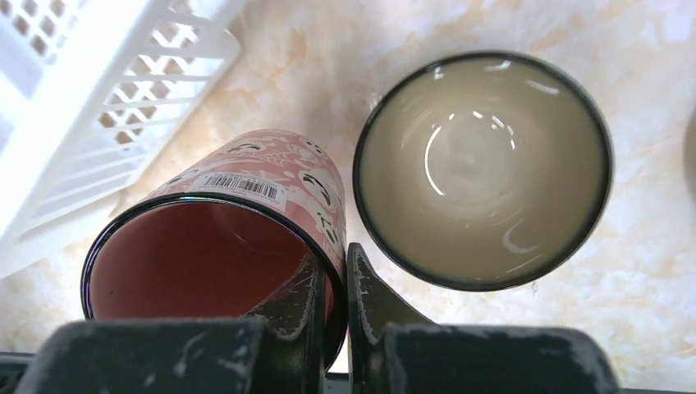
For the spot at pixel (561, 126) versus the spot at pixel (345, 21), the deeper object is the spot at pixel (345, 21).
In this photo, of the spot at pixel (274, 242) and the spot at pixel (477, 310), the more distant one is the spot at pixel (477, 310).
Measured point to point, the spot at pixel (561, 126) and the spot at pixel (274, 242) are 6 inches apart.
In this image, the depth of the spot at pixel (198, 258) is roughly 7 inches.
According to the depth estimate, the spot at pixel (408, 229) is 8 inches from the camera.
